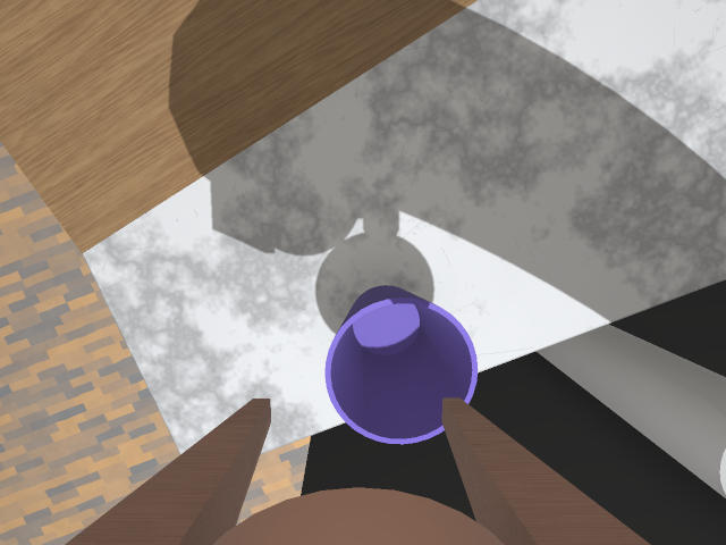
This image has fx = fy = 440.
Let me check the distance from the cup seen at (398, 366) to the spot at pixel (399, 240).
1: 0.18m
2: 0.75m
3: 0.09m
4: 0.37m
3
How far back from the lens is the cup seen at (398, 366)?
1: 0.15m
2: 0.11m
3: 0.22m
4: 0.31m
4
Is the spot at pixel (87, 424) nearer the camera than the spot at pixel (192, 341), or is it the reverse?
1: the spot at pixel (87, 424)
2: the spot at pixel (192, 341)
2
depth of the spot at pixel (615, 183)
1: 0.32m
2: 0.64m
1
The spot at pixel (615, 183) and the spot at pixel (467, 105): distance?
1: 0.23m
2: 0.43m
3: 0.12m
3
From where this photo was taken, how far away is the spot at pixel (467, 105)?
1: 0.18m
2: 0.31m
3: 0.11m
2
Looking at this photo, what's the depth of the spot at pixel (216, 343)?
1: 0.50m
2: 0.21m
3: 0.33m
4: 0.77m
3
